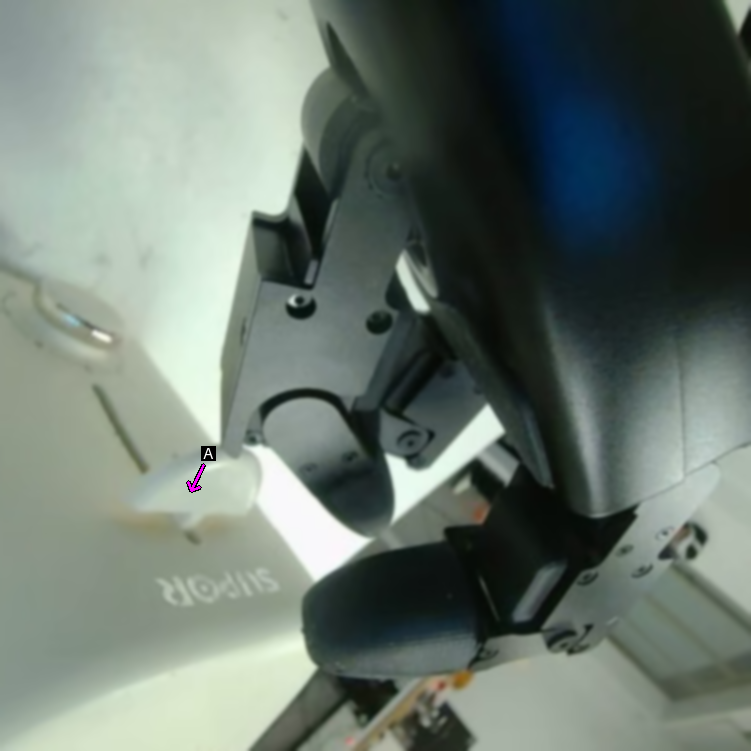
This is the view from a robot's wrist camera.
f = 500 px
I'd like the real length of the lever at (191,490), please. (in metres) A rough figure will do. 0.03
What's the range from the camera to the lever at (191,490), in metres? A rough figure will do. 0.12
